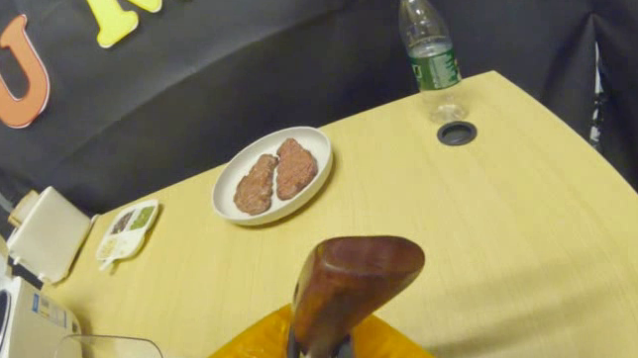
I'm trying to figure out if the wooden spoon @ (343,295) or the point at (494,48) is closer to the camera. Which?
the wooden spoon @ (343,295)
I'm trying to figure out if the point at (452,196) or the table @ (518,244) is closer to the camera. Which?
the table @ (518,244)
I'm trying to figure out if the point at (147,353) or the point at (385,278) is closer to the camera. Which?
the point at (385,278)
So how far is the wooden spoon @ (343,295) from the table @ (518,244)?
227 mm
the camera and the point at (246,117) less than 1000 mm apart? True or false?
true
